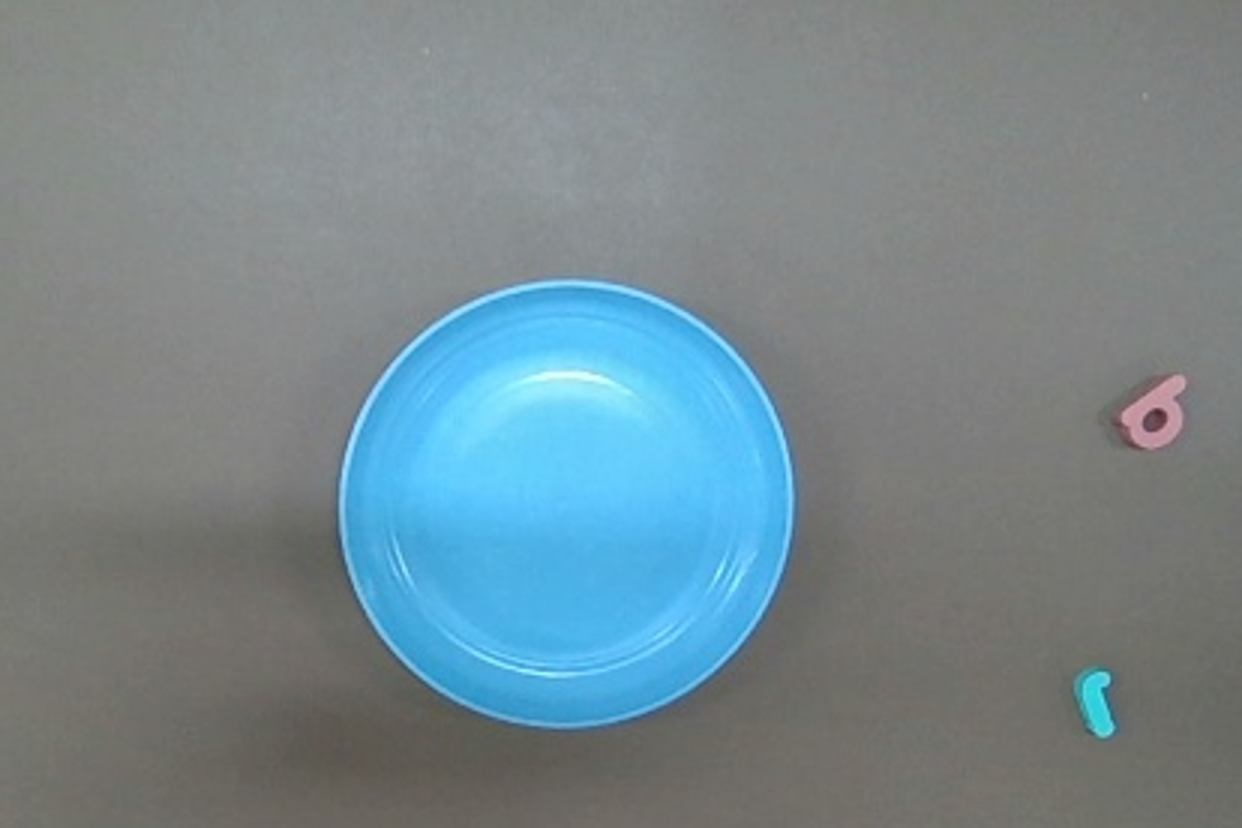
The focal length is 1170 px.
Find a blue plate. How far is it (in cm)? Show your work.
Location: (565, 502)
Endpoints: (340, 505), (793, 505)
Span in the image = 793 - 340 = 453 px
Actual span ≈ 19.7 cm
Depth = focal length × actual span / span in the image = 1170 × 19.7 / 453 = 50.9 cm
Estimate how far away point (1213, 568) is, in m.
0.535
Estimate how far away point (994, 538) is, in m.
0.533
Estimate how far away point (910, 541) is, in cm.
53.3
